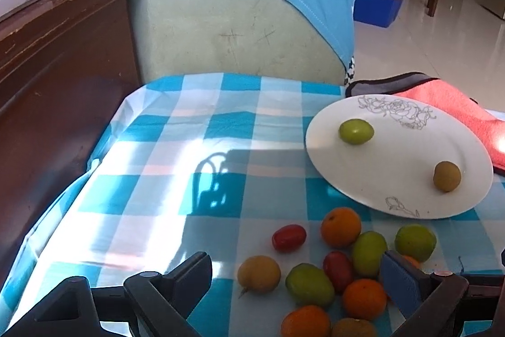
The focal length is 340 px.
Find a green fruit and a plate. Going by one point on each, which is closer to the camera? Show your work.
Green fruit: pixel (307, 282), depth ≈ 21.5 cm
Plate: pixel (387, 172), depth ≈ 33.0 cm
Comparison: 21.5 < 33.0
Answer: green fruit
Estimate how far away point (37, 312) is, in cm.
6.4
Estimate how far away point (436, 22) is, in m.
1.944
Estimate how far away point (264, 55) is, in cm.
45.7
